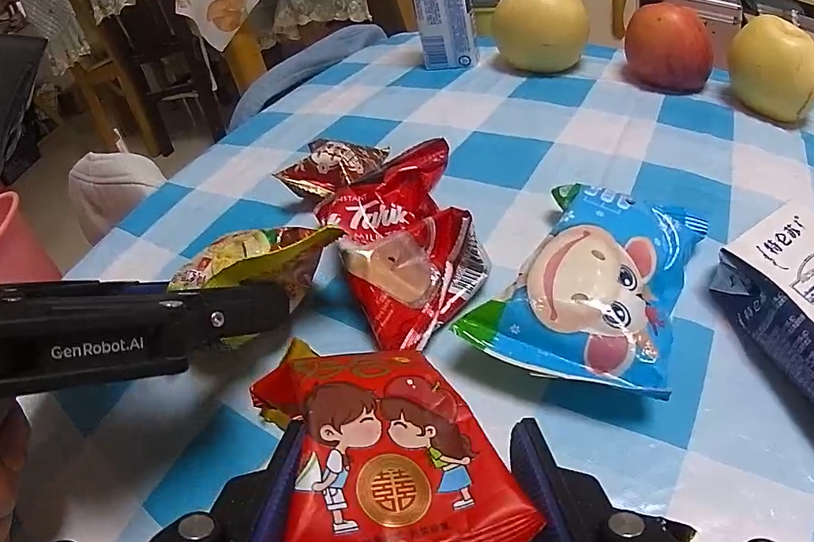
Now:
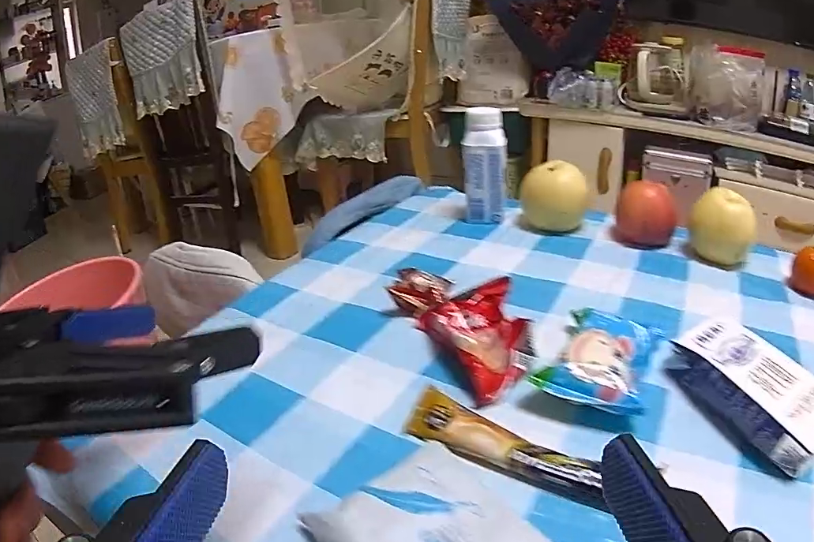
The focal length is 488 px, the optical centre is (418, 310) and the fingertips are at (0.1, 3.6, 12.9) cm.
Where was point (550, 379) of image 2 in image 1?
[501, 326]
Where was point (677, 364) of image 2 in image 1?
[730, 287]
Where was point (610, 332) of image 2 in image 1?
[613, 232]
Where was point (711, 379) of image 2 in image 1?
[790, 329]
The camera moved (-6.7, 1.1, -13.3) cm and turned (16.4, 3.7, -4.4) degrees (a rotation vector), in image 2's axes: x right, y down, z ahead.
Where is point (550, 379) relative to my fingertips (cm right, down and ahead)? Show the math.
Same point in image 1: (501, 326)
Lens distortion: small
With the camera's turn undone = (501, 326) rotated by (-16.4, -3.7, 4.4) degrees = (465, 476)
Parallax in y = 476 − 379 = 97 px
Pixels from centre = 476 − 310 = 166 px
Depth = (focal length × move down − pixels from centre × move ahead) ÷ parallax = (488 × 1.1 − 166 × (-13.3)) ÷ 97 = (536.8 − (-2207.8)) ÷ 97 = 2744.6 ÷ 97 = 28.3 cm
Right of the camera ≈ 8.0 cm
Down from the camera ≈ 4.1 cm
From the fingertips = (right, down, depth) − fingertips = (8.0, 4.1, 28.3) − (0.1, 3.6, 12.9) = (7.9, 0.5, 15.4) cm
Between the fingers? no
